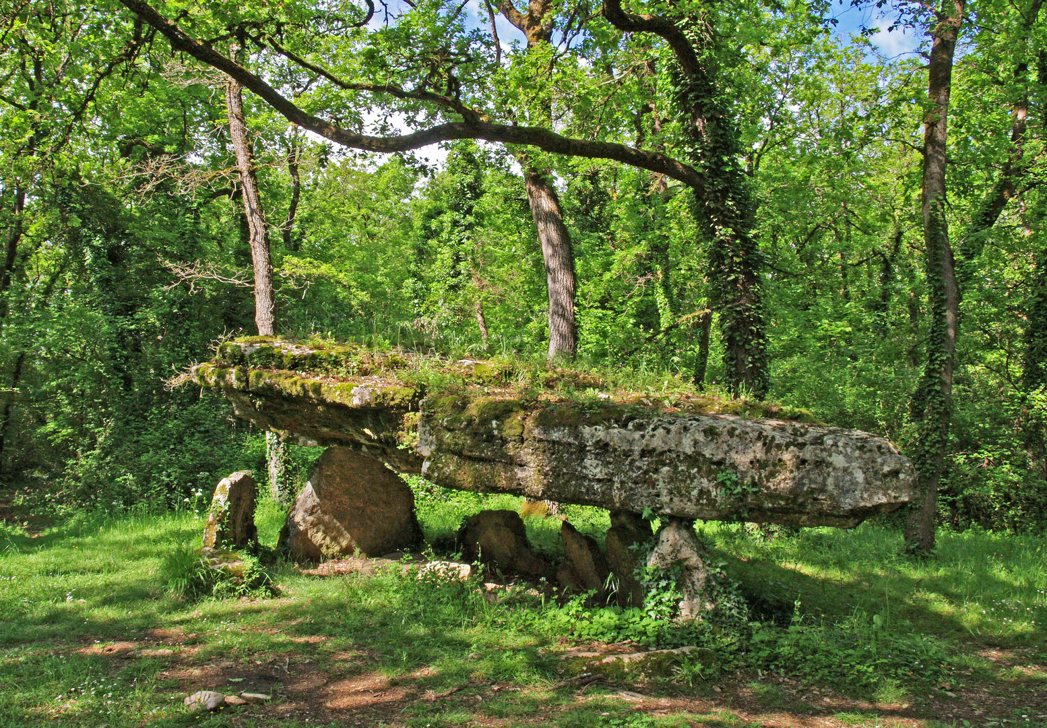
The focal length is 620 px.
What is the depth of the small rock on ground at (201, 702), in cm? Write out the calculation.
Opposite edges: (183, 701), (224, 701)
True size ~ 27.5 cm
Size in the image = 224 - 183 = 41 px
Distance = focal length * true size / size in the image = 620 * 27.5 / 41 = 415.9 cm
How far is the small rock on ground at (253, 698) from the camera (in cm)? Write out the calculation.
Opposite edges: (239, 696), (271, 698)
True size ~ 22.5 cm
Size in the image = sqrt((271 - 239)**2 + (698 - 696)**2) = 32 px
Distance = focal length * true size / size in the image = 620 * 22.5 / 32 = 435.9 cm
